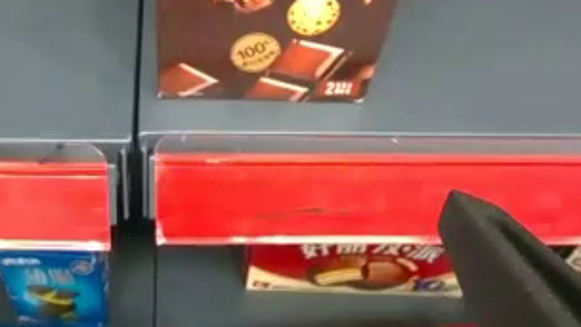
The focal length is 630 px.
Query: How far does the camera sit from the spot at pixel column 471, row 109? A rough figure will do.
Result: 30 centimeters
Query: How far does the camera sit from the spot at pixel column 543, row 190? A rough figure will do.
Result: 29 centimeters
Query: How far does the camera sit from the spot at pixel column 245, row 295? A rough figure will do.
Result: 65 centimeters
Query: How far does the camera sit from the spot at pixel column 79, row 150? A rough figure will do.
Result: 26 centimeters
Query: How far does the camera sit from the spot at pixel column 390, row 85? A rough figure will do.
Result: 30 centimeters
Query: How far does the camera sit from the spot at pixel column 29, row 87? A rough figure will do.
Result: 27 centimeters
